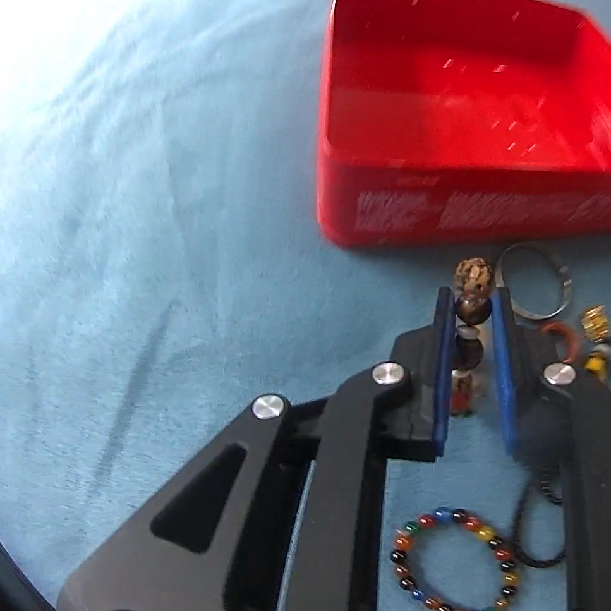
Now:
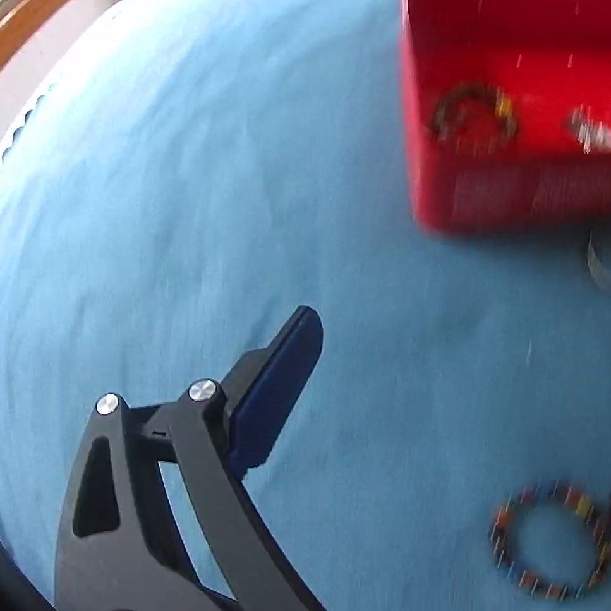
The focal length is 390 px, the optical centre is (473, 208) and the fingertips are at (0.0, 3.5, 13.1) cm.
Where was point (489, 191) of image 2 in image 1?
[395, 200]
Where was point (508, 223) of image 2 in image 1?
[416, 237]
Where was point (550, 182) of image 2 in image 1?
[461, 196]
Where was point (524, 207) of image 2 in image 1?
[431, 221]
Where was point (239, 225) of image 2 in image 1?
[144, 214]
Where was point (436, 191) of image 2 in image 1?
[339, 195]
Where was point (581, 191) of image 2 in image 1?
[495, 209]
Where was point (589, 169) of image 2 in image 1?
[506, 186]
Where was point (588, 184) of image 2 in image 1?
[503, 201]
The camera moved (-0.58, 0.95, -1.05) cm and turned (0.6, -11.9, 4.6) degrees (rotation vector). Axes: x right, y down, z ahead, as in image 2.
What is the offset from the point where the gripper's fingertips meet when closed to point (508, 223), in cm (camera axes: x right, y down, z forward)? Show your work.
In image 1: (416, 237)
Lens distortion: small
Without the rotation = (416, 237) rotated by (-0.6, 11.9, -4.6) degrees = (500, 242)
Parallax in y = 242 - 223 = 19 px
Pixels from centre = 242 - 208 = 34 px
Depth = (focal length × move down - pixels from centre × move ahead) / parallax = (390 × 0.95 - 34 × (-1.05)) / 19 = (370.5 - (-35.7)) / 19 = 406.2 / 19 = 21.4 cm
Right of the camera = (x - centre x) × depth / focal length = (508 - 473) × 21.4 / 390 = 1.9 cm
Down from the camera = (y - centre y) × depth / focal length = (223 - 208) × 21.4 / 390 = 0.8 cm
From the fingertips = (right, down, depth) - fingertips = (1.9, 0.8, 21.4) - (0.0, 3.5, 13.1) = (1.9, -2.7, 8.3) cm
Between the fingers? no
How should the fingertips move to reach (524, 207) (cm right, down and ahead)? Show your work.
In image 1: (431, 221)
Lens distortion: small
Without the rotation = (431, 221) rotated by (-0.6, 11.9, -4.6) degrees = (514, 225)
Parallax in y = 225 - 207 = 18 px
Pixels from centre = 225 - 208 = 17 px
Depth = (focal length × move down - pixels from centre × move ahead) / parallax = (390 × 0.95 - 17 × (-1.05)) / 18 = (370.5 - (-17.85)) / 18 = 388.35 / 18 = 21.6 cm
Right of the camera = (x - centre x) × depth / focal length = (524 - 473) × 21.6 / 390 = 2.8 cm
Down from the camera = (y - centre y) × depth / focal length = (207 - 208) × 21.6 / 390 = -0.1 cm
From the fingertips = (right, down, depth) - fingertips = (2.8, -0.1, 21.6) - (0.0, 3.5, 13.1) = (2.8, -3.6, 8.5) cm
Between the fingers? no
